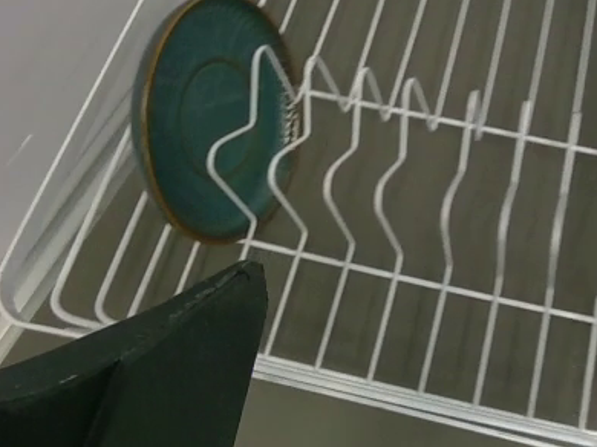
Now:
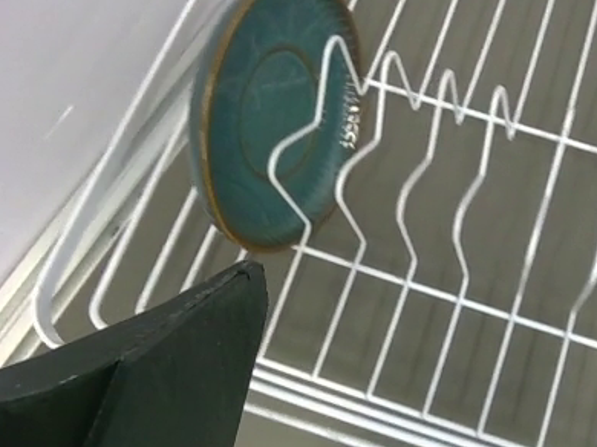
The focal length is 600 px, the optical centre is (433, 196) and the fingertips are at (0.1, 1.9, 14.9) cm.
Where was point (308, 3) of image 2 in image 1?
[235, 19]
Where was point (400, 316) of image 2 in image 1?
[341, 294]
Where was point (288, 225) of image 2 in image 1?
[234, 221]
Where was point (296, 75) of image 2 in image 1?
[229, 83]
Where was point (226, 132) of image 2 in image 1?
[166, 136]
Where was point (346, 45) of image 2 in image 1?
[276, 55]
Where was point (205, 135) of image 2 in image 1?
[146, 139]
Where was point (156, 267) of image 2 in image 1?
[114, 261]
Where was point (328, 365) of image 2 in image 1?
[278, 344]
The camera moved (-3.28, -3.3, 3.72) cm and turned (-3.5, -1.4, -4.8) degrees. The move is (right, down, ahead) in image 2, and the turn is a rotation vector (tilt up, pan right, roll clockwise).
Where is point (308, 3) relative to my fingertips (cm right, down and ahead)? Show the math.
Match in image 1: (235, 19)
Lens distortion: small
With the camera's turn undone = (235, 19) rotated by (3.5, 1.4, 4.8) degrees = (264, -36)
Disparity in x = 264 - 308 = -44 px
Pixels from centre = 264 - 433 = -169 px
Depth = (focal length * move right - pixels from centre * move ahead) / disparity = (600 * (-3.28) - (-169) * 3.72) / (-44) = (-1968 - (-628.68)) / (-44) = -1339.32 / (-44) = 30.4 cm
Right of the camera = (x - centre x) * depth / focal length = (308 - 433) * 30.4 / 600 = -6.3 cm
Down from the camera = (y - centre y) * depth / focal length = (3 - 196) * 30.4 / 600 = -9.8 cm
From the fingertips = (right, down, depth) - fingertips = (-6.3, -9.8, 30.4) - (0.1, 1.9, 14.9) = (-6.4, -11.7, 15.5) cm
Between the fingers? no
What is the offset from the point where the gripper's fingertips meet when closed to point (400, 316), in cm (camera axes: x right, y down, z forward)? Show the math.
Match in image 1: (341, 294)
Lens distortion: small
With the camera's turn undone = (341, 294) rotated by (3.5, 1.4, 4.8) degrees = (350, 249)
Disparity in y = 249 - 316 = -67 px
Pixels from centre = 249 - 196 = 53 px
Depth = (focal length * move down - pixels from centre * move ahead) / disparity = (600 * (-3.3) - 53 * 3.72) / (-67) = (-1980 - 197.16) / (-67) = -2177.16 / (-67) = 32.5 cm
Right of the camera = (x - centre x) * depth / focal length = (400 - 433) * 32.5 / 600 = -1.8 cm
Down from the camera = (y - centre y) * depth / focal length = (316 - 196) * 32.5 / 600 = 6.5 cm
From the fingertips = (right, down, depth) - fingertips = (-1.8, 6.5, 32.5) - (0.1, 1.9, 14.9) = (-1.9, 4.6, 17.6) cm
Between the fingers? no
